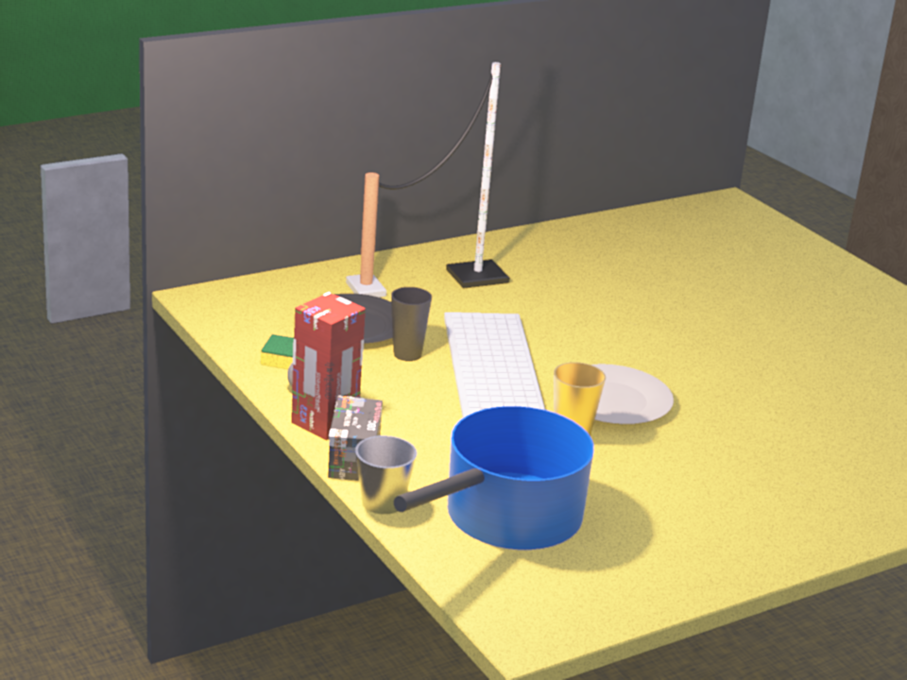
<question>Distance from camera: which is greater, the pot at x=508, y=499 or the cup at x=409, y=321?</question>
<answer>cup</answer>
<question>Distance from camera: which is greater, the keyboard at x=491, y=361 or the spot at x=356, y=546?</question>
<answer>spot at x=356, y=546</answer>
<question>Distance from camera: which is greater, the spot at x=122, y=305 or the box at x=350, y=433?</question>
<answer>spot at x=122, y=305</answer>
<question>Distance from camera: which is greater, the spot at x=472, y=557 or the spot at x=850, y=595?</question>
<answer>spot at x=850, y=595</answer>
